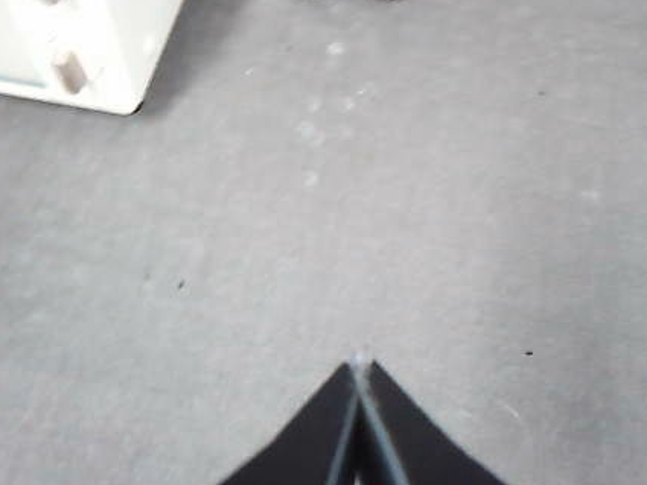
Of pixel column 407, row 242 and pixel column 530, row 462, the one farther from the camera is pixel column 407, row 242.
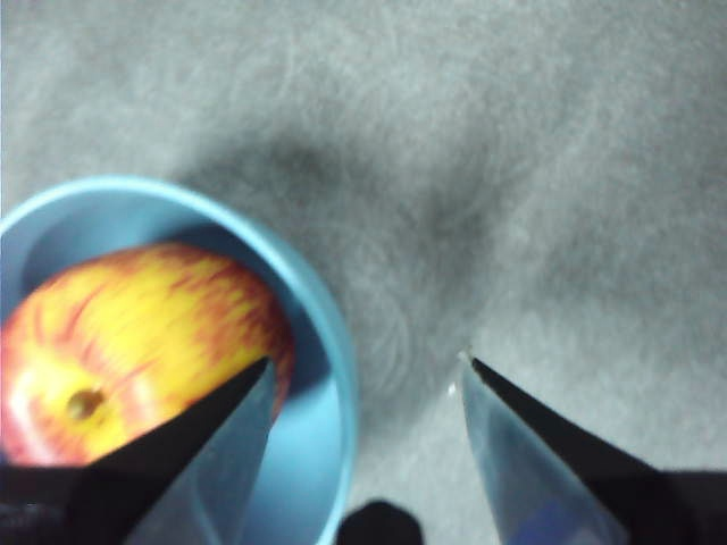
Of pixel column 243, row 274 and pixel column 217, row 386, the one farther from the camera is pixel column 243, row 274.
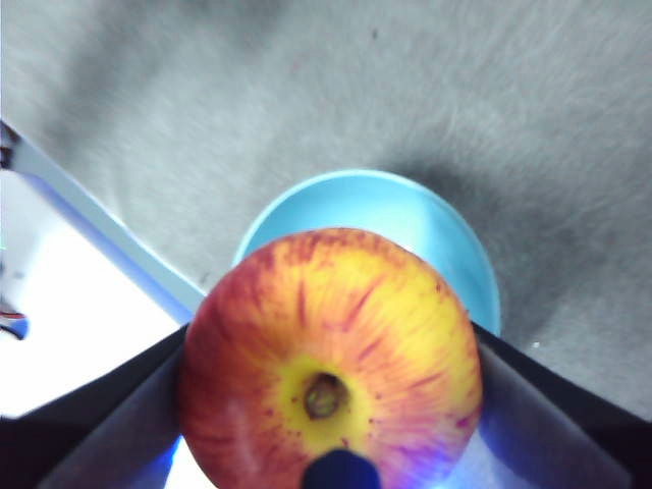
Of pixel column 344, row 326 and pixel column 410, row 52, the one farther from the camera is pixel column 410, row 52.
